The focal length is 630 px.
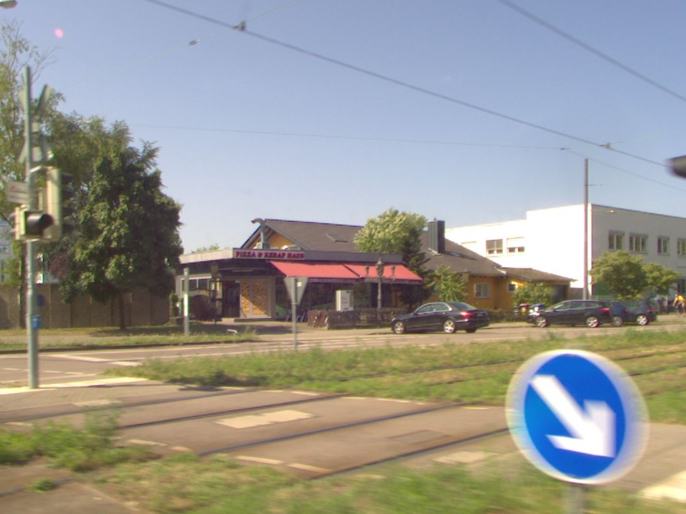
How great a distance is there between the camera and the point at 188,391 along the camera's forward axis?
999cm

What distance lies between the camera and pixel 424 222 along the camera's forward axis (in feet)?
140

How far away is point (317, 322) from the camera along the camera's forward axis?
32705 mm

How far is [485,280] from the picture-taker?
52.1 metres

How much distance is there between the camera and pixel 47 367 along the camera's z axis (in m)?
13.4

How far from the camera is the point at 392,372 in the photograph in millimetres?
13071

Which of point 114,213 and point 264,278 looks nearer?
point 114,213

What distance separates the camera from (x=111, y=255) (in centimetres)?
2774

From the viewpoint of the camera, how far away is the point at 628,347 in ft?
65.3

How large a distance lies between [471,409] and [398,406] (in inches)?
39.2

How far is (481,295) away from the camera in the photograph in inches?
2041

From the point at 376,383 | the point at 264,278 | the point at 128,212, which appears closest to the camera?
the point at 376,383

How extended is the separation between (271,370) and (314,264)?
24.0 meters

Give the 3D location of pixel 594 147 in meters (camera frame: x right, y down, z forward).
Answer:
(6.81, -2.84, 17.83)

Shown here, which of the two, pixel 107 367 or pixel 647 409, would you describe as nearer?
pixel 647 409

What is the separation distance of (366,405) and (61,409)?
167 inches

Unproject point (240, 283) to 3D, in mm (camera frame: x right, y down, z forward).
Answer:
(-7206, 1790, 43603)

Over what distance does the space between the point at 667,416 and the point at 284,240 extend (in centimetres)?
4262

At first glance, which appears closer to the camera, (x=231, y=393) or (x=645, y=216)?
(x=231, y=393)

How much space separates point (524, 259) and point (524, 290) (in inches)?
659

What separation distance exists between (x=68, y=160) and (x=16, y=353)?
13.6 m

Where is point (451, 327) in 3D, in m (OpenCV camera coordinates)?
(4.80, 3.03, 28.32)

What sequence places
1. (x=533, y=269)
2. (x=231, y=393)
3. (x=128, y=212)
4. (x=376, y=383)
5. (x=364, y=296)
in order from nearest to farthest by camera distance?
1. (x=231, y=393)
2. (x=376, y=383)
3. (x=128, y=212)
4. (x=364, y=296)
5. (x=533, y=269)
